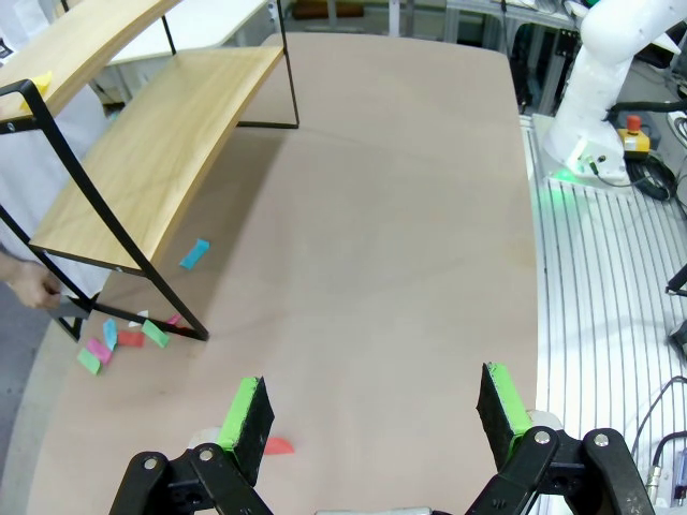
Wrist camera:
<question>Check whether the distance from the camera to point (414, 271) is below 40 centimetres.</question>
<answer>No</answer>
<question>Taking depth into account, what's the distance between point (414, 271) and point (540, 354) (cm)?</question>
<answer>Straight-line distance, point (414, 271) to point (540, 354): 26.9 centimetres.</answer>
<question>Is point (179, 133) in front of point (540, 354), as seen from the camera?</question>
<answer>Yes</answer>
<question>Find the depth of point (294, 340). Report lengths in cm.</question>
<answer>Looking through the camera, point (294, 340) is about 44.5 centimetres away.</answer>
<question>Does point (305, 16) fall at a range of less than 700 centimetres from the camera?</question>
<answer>Yes</answer>
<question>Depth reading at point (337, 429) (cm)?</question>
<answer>Point (337, 429) is at a depth of 38.8 centimetres.</answer>
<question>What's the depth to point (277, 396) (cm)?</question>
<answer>Relative to the camera, point (277, 396) sits at a depth of 41.0 centimetres.</answer>
